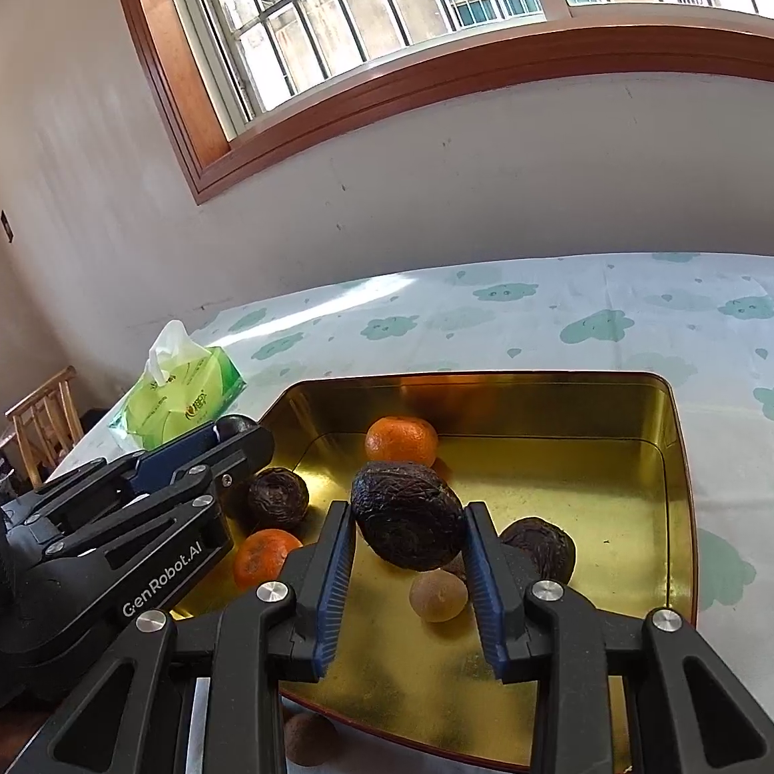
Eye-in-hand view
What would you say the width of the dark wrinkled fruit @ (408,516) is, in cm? 3.0 centimeters
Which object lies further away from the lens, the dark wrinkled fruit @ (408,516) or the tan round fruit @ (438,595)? the tan round fruit
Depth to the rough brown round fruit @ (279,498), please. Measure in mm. 230 millimeters
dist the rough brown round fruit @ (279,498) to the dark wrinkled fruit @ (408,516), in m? 0.146 meters
